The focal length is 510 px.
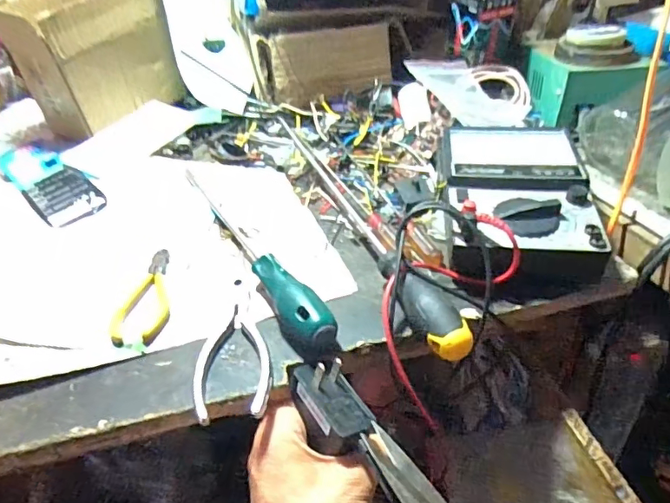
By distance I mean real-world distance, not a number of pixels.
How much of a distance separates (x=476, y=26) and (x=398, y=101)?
112 mm

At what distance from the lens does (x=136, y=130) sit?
22.78 inches

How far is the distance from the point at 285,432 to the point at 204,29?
683 mm

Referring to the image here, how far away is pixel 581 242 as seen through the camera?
13.81 inches

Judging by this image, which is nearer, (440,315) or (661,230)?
(440,315)

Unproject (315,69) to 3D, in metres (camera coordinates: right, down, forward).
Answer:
(-0.022, -0.209, 0.580)

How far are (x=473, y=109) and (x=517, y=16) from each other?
0.198 meters

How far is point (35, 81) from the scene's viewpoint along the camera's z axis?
0.549 m

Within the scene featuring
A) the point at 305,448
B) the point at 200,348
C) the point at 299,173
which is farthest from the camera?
the point at 299,173

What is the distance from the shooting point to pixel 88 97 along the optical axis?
1.791ft

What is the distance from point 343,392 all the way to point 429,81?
361 millimetres

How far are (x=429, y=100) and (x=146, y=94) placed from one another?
33.4 centimetres

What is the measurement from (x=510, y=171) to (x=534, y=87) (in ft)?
0.736

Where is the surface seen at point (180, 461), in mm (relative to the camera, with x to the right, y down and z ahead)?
(-121, 164, 394)

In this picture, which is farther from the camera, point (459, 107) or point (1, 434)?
point (459, 107)

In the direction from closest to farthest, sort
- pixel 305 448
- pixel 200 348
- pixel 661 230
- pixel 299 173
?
1. pixel 305 448
2. pixel 200 348
3. pixel 661 230
4. pixel 299 173

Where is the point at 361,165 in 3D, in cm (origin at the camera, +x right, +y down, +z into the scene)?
(2.7, -8.8, 51.5)

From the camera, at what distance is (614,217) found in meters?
0.424

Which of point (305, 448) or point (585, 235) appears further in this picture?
point (585, 235)

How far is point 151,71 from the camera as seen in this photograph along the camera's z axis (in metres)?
0.597

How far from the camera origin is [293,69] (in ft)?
1.875

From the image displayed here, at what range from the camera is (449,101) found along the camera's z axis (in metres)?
0.533

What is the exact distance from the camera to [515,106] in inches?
21.66
